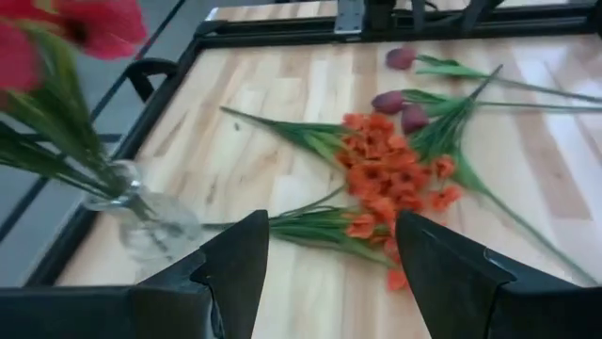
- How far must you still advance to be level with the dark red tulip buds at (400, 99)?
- 346 mm
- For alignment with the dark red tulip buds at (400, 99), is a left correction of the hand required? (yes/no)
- no
